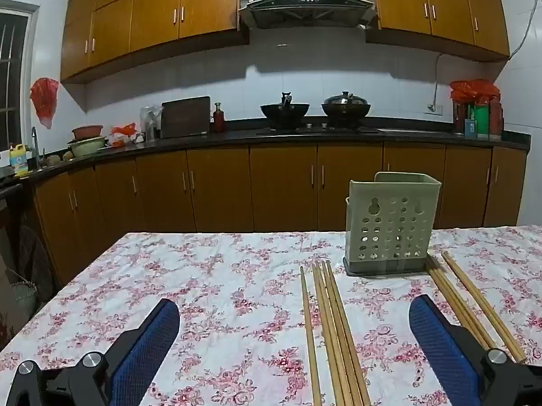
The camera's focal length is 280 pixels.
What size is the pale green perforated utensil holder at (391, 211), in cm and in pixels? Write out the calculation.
Physical size ~ 15.7 cm
Edge pixels: (390, 274), (394, 172)
Size in the image = sqrt((394 - 390)**2 + (274 - 172)**2) = 102 px
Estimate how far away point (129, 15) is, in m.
1.332
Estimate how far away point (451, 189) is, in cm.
155.2
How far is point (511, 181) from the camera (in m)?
1.509
